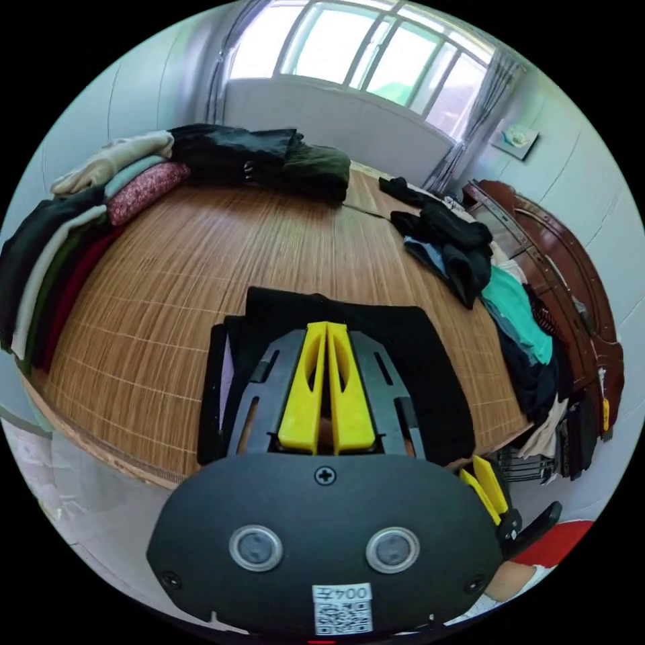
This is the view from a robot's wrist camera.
Check: the point at (x=393, y=172) nearer than 600 millimetres to camera? (Y/N) -> N.
Range to the point at (x=269, y=192)? Reply in plain English. -> Roughly 504 millimetres from the viewpoint.
If I'm looking through this camera, how far away is the point at (x=443, y=271)? Reply in plain English. -> Estimated at 522 millimetres.
